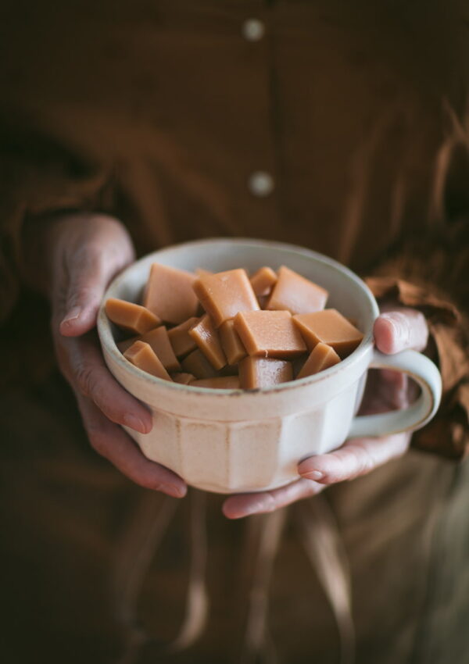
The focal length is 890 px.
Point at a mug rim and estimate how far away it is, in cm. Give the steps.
Location: (235, 392)
Opposite edges: (97, 326), (378, 312)
Span in pixels = √((378 - 97)² + (326 - 312)²) = 281 px
Actual span ≈ 11.5 cm
Distance from the camera = focal length · actual span / span in pixels = 890 · 11.5 / 281 = 36.4 cm
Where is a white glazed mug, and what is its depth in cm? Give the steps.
Location: (273, 412)
Opposite edges: (123, 384), (440, 382)
Span in pixels = √((440 - 123)² + (384 - 382)²) = 317 px
Actual span ≈ 13.0 cm
Distance from the camera = focal length · actual span / span in pixels = 890 · 13.0 / 317 = 36.5 cm
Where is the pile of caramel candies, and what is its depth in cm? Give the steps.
Location: (232, 328)
Opposite edges: (108, 316), (361, 333)
Span in pixels = √((361 - 108)² + (333 - 316)²) = 254 px
Actual span ≈ 10.8 cm
Distance from the camera = focal length · actual span / span in pixels = 890 · 10.8 / 254 = 37.8 cm
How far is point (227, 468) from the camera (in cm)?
36.9
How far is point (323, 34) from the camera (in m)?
0.465
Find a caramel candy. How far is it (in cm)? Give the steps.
Location: (269, 333)
Opposite edges: (234, 321), (306, 347)
Span in pixels = √((306 - 234)² + (347 - 321)²) = 77 px
Actual span ≈ 3.1 cm
Distance from the camera = focal length · actual span / span in pixels = 890 · 3.1 / 77 = 35.8 cm
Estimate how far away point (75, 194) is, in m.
0.486
